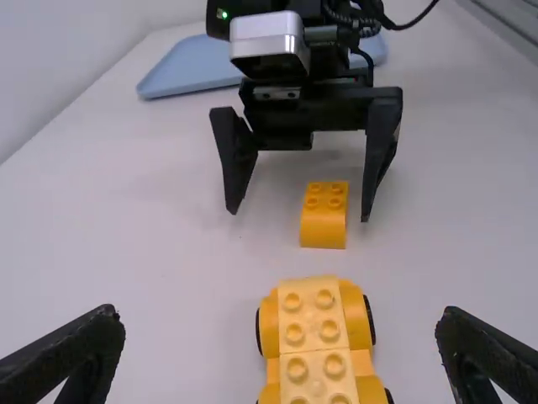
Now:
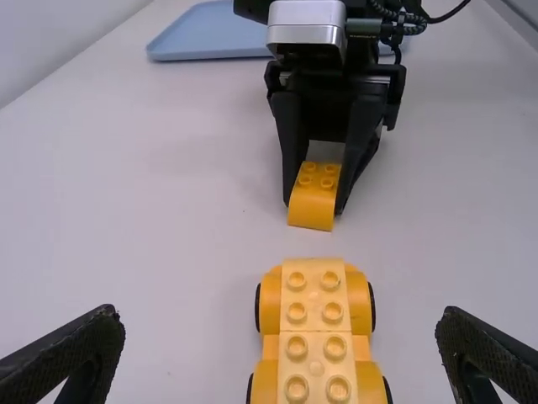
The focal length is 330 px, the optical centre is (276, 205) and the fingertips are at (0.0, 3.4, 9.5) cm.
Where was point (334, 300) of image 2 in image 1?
[329, 317]
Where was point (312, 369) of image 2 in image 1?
[313, 390]
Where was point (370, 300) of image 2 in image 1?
[366, 313]
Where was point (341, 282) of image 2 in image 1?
[335, 299]
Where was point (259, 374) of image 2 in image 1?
[263, 399]
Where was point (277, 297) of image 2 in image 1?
[276, 320]
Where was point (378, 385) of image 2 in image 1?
[381, 399]
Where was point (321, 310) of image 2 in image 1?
[318, 329]
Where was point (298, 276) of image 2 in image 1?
[294, 297]
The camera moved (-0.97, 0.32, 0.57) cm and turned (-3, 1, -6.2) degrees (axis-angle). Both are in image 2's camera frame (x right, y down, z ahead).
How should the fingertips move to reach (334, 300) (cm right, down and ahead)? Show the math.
Same point in image 1: (329, 317)
Lens distortion: small
With the camera's turn undone = (329, 317) rotated by (3, -1, 6.2) degrees = (311, 302)
Shift in x = 311 - 334 = -23 px
Pixels from centre = 311 - 276 = 35 px
Depth = (focal length * move right - pixels from centre * move ahead) / shift = (330 * (-0.97) - 35 * 0.57) / (-23) = (-320.1 - 19.95) / (-23) = -340.05 / (-23) = 14.8 cm
Right of the camera = (x - centre x) * depth / focal length = (334 - 276) * 14.8 / 330 = 2.6 cm
Down from the camera = (y - centre y) * depth / focal length = (300 - 205) * 14.8 / 330 = 4.3 cm
Offset = (right, down, depth) - fingertips = (2.6, 4.3, 14.8) - (0.0, 3.4, 9.5) = (2.6, 0.9, 5.3) cm
Between the fingers? no
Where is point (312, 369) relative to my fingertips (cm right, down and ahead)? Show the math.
Same point in image 1: (313, 390)
Lens distortion: small
With the camera's turn undone = (313, 390) rotated by (3, -1, 6.2) degrees = (288, 370)
Shift in x = 288 - 312 = -24 px
Pixels from centre = 288 - 276 = 12 px
Depth = (focal length * move right - pixels from centre * move ahead) / shift = (330 * (-0.97) - 12 * 0.57) / (-24) = (-320.1 - 6.84) / (-24) = -326.94 / (-24) = 13.6 cm
Right of the camera = (x - centre x) * depth / focal length = (312 - 276) * 13.6 / 330 = 1.5 cm
Down from the camera = (y - centre y) * depth / focal length = (369 - 205) * 13.6 / 330 = 6.8 cm
Offset = (right, down, depth) - fingertips = (1.5, 6.8, 13.6) - (0.0, 3.4, 9.5) = (1.5, 3.4, 4.1) cm
Between the fingers? no
